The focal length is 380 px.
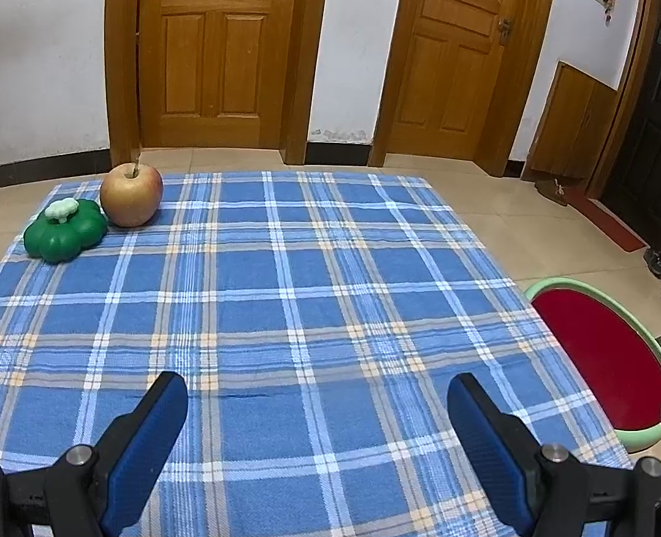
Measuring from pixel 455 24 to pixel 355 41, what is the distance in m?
0.723

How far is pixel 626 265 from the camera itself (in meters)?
1.670

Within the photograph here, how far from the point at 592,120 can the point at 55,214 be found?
9.774ft

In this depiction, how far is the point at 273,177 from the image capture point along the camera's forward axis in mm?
491

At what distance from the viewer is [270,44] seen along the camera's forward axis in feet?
5.373

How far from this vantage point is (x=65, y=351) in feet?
0.742

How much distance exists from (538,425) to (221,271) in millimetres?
293

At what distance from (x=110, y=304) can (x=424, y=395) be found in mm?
257

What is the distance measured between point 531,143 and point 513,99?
369mm

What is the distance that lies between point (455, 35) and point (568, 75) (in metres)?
0.817

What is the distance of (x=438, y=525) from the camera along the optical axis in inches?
6.90

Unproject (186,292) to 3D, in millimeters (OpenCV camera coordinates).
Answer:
(-120, 20, 299)

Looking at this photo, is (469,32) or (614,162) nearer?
(469,32)

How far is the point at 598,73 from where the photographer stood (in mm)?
1870

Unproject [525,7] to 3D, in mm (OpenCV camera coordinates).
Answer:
(1183, -1568, 1633)

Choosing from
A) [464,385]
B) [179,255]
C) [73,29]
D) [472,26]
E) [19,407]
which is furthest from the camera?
[472,26]

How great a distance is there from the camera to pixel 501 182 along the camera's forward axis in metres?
2.191

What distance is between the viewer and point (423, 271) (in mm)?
370

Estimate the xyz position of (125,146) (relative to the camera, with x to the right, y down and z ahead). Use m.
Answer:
(-1.012, -0.609, 1.602)

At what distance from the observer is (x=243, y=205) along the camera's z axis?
0.422 metres

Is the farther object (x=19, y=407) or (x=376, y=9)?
(x=376, y=9)

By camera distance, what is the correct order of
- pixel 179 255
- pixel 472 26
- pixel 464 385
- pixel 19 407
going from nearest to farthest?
pixel 464 385 < pixel 19 407 < pixel 179 255 < pixel 472 26

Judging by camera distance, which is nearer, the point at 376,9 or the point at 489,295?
the point at 489,295
